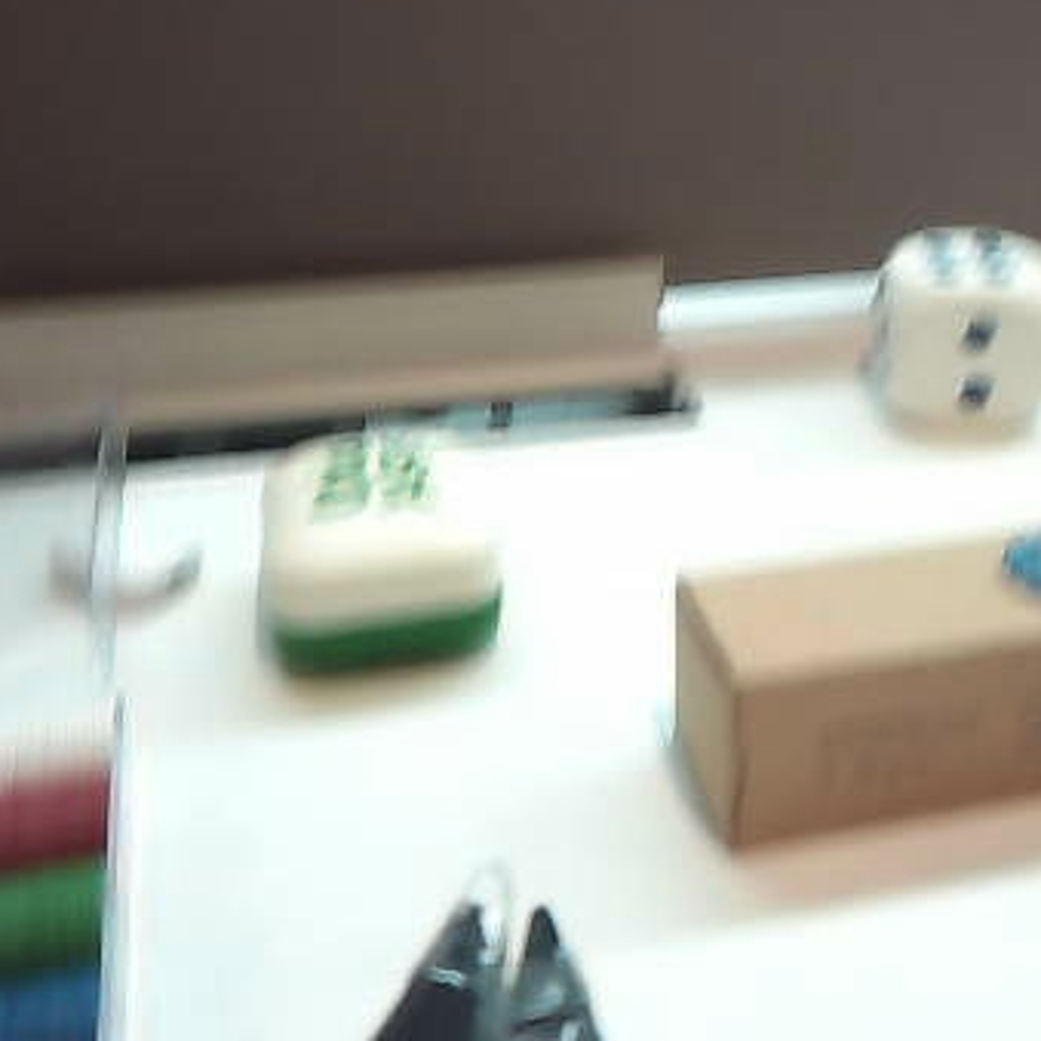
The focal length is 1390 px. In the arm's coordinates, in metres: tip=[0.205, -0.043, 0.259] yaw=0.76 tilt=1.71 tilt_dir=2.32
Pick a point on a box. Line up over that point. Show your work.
Box: at (904, 680)
Spot straight below the gripper: below the picture
Offset right in the picture: about 0.081 m
Offset up in the picture: about 0.291 m
Picture right, in the arm's axes = (cos(yaw), sin(yaw)) = (cos(0.76), sin(0.76)) = (0.725, 0.689)
Picture up, in the arm's axes = (-sin(yaw), cos(yaw)) = (-0.689, 0.725)
Move = offset right * picture right + offset up * picture up = 0.081 * (0.725, 0.689) + 0.291 * (-0.689, 0.725) = (-0.142, 0.267) m
Target = tip + move = (0.205, -0.043) + (-0.142, 0.267) = (0.063, 0.224) m
Distance to move = sqrt((-0.142)^2 + 0.267^2) = 0.302 m
Lined up before the move (within 0.02 m)? 0.302 >= 0.02, so no
